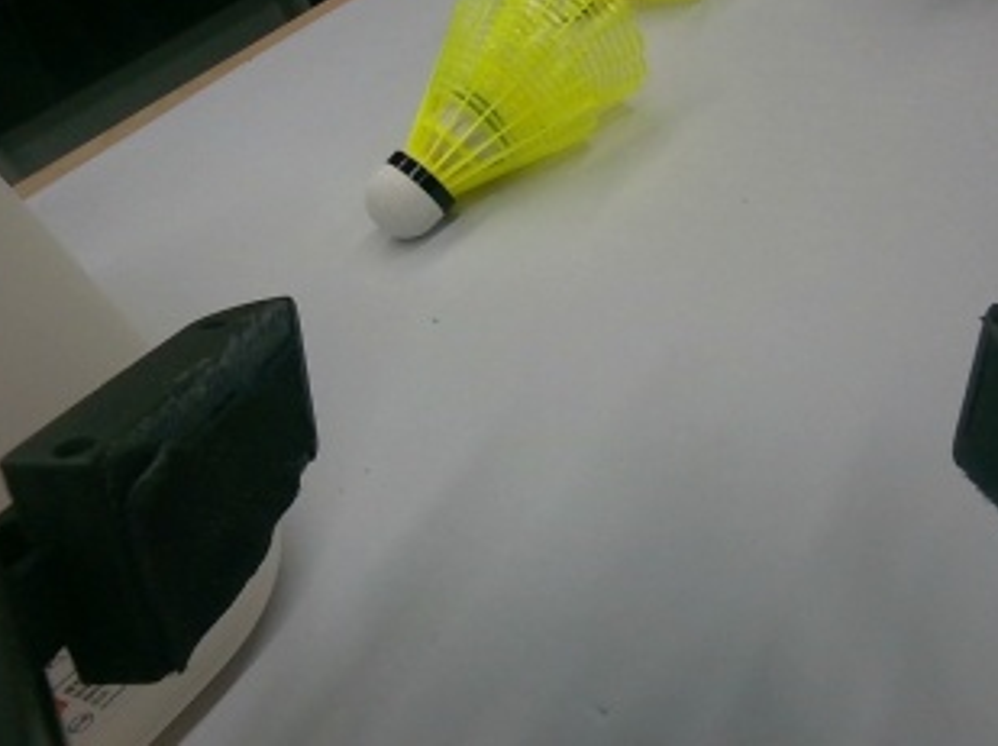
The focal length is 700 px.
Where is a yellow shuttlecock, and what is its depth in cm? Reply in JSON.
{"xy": [540, 66], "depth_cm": 23.9}
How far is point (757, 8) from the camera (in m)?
0.320
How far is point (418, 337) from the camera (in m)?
0.209
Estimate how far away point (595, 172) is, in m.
0.250
